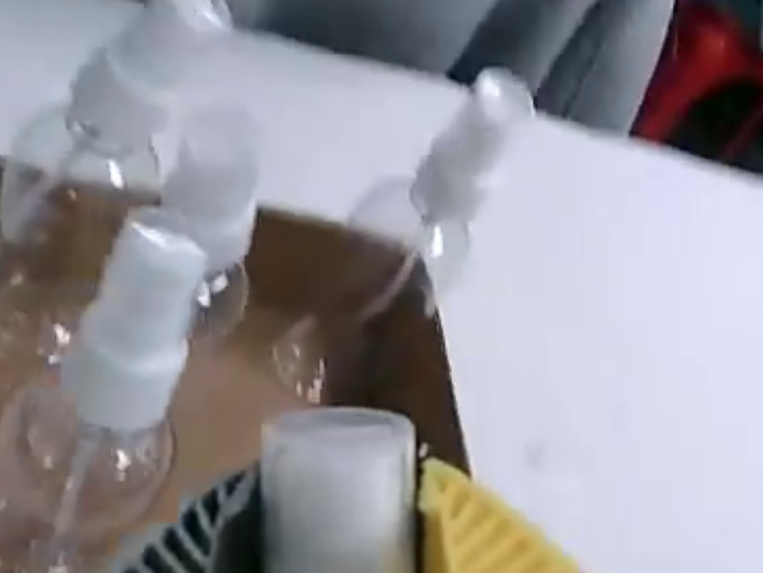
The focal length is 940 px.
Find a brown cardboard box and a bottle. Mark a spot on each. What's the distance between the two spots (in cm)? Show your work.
Brown cardboard box: pixel (306, 260), depth ~ 35.5 cm
Bottle: pixel (82, 446), depth ~ 21.5 cm
Difference across the image ~ 6.6 cm
Depth difference = 35.5 - 21.5 = 14.0 cm
Total distance = sqrt(difference across the image**2 + depth difference**2) = sqrt(6.6**2 + 14.0**2) = 15.5 cm
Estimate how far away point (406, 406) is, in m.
0.359
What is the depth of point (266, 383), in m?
0.360
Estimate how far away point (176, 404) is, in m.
0.341
